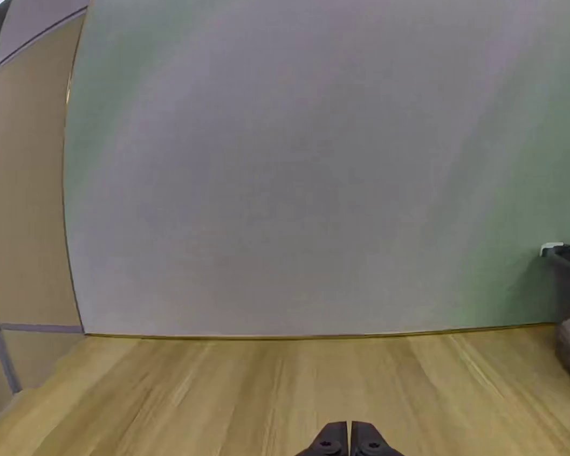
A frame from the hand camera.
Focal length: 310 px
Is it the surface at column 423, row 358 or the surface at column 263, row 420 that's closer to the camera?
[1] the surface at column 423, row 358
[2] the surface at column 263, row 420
2

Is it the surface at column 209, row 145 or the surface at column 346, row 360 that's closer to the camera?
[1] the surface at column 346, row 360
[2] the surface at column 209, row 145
1

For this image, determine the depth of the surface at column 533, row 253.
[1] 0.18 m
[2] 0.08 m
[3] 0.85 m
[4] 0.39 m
4

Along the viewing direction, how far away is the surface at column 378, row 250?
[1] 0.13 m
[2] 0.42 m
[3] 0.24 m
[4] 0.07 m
2

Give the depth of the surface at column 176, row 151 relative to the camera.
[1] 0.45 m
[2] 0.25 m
1

